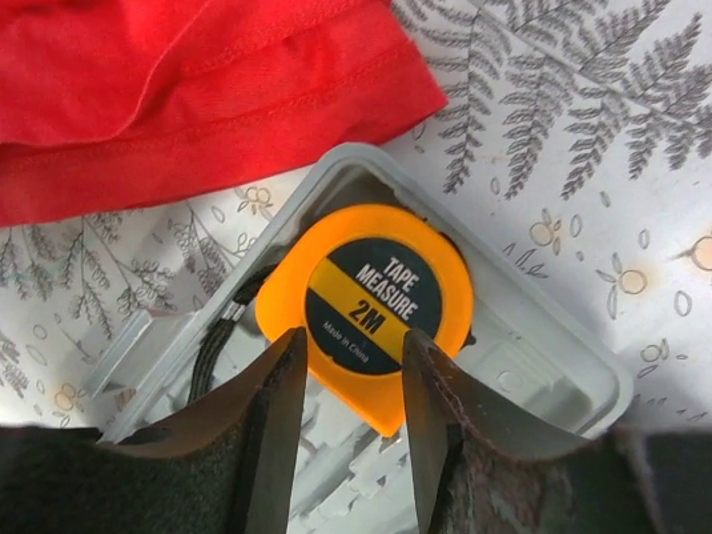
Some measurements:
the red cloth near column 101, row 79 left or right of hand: left
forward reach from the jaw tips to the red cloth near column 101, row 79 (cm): 7
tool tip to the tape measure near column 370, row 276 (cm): 2
